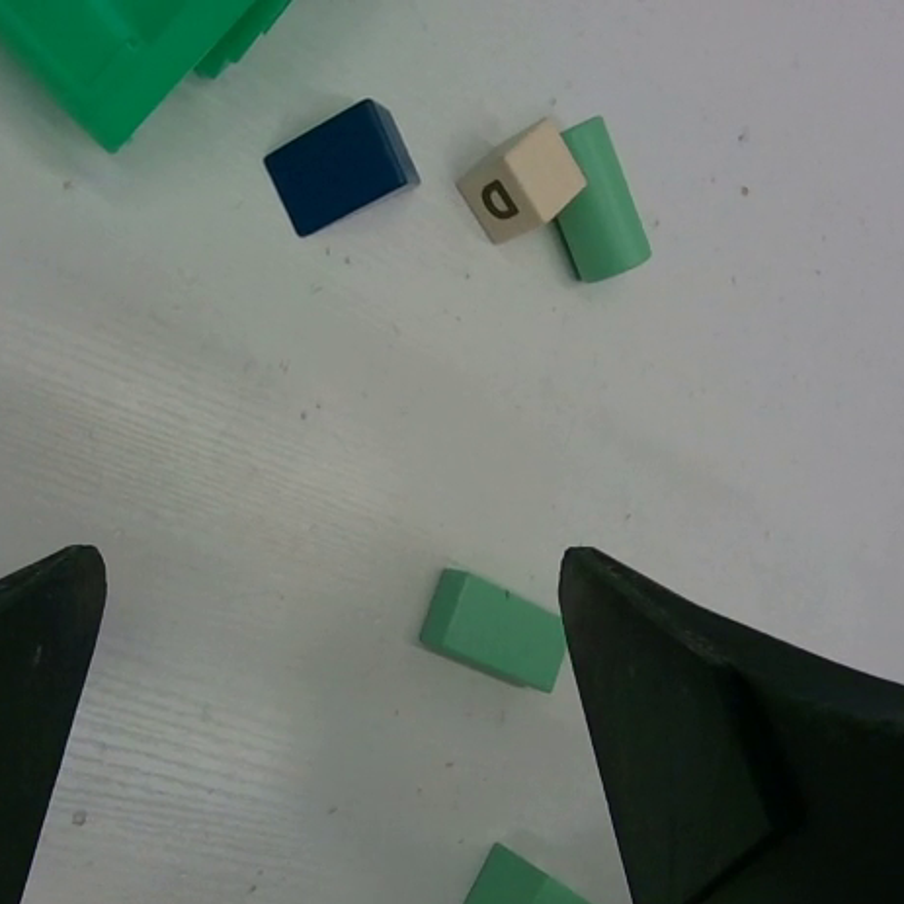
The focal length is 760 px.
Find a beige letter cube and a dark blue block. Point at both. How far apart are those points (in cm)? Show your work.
Beige letter cube: at (522, 180), depth: about 27.4 cm
Dark blue block: at (340, 166), depth: about 25.0 cm
Difference across the image: about 6.5 cm
Depth difference = 27.4 - 25.0 = 2.4 cm
Distance = sqrt(difference across the image^2 + depth difference^2) = sqrt(6.5^2 + 2.4^2) = 6.9 cm
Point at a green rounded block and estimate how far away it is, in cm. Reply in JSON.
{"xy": [602, 202], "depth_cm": 29.2}
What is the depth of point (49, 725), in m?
0.126
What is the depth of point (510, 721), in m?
0.302
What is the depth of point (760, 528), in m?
0.385
